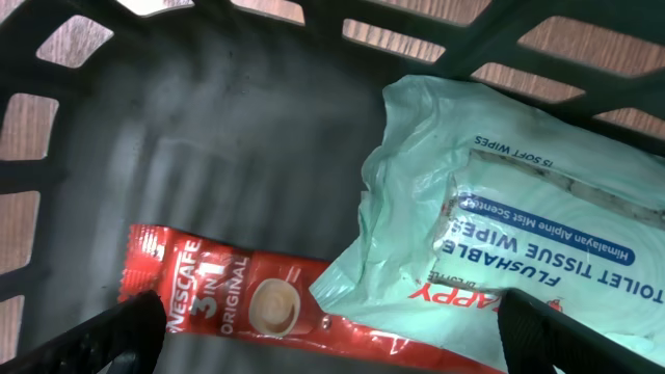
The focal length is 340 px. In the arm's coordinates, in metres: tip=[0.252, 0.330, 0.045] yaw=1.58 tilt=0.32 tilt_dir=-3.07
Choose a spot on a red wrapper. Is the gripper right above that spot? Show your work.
Red wrapper: pixel (232, 290)
Going straight down, the gripper lands at: (330, 291)
Offset right in the picture ≈ -0.035 m
Offset up in the picture ≈ -0.006 m
Picture right, in the arm's axes = (cos(yaw), sin(yaw)) = (cos(1.58), sin(1.58)) = (-0.009, 1.000)
Picture up, in the arm's axes = (-sin(yaw), cos(yaw)) = (-1.000, -0.009)
Move = offset right * picture right + offset up * picture up = -0.035 * (-0.009, 1.000) + (-0.006) * (-1.000, -0.009) = (0.006, -0.035) m
Target = tip + move = (0.252, 0.330) + (0.006, -0.035) = (0.258, 0.295) m
Distance to move = sqrt(0.006^2 + (-0.035)^2) = 0.036 m
Lined up (within 0.02 m)? 0.036 >= 0.02, so no
